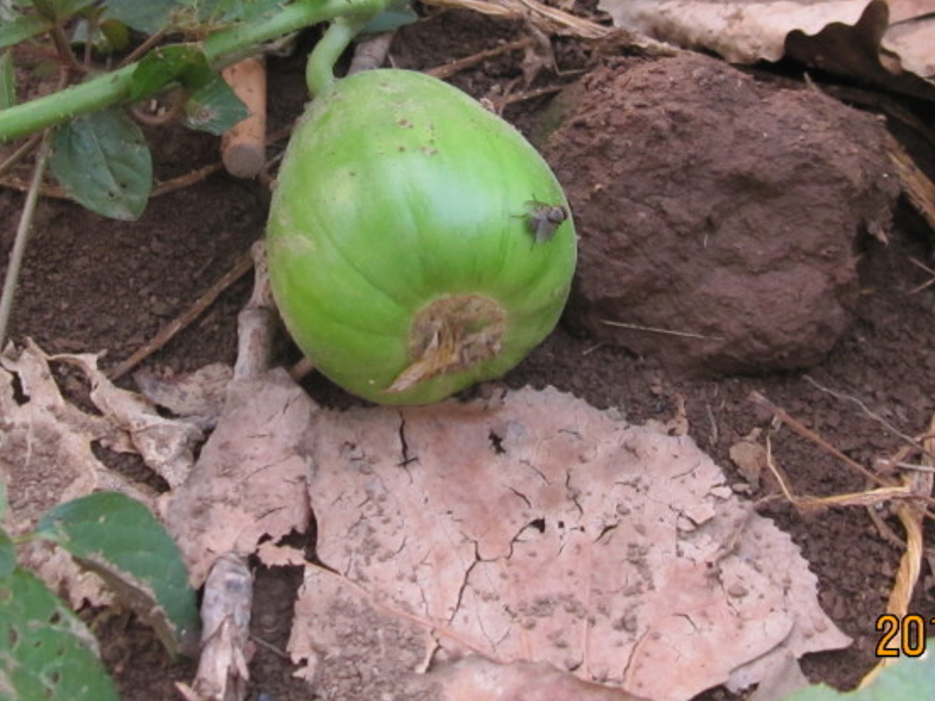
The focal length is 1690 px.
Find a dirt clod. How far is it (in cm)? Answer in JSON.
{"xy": [718, 214], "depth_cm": 44.2}
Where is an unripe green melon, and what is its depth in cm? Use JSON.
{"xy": [416, 238], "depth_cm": 39.3}
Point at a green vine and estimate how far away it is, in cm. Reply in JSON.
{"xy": [265, 28], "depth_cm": 44.3}
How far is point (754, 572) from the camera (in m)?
0.40
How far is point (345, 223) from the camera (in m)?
0.40
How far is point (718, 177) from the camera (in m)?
0.44
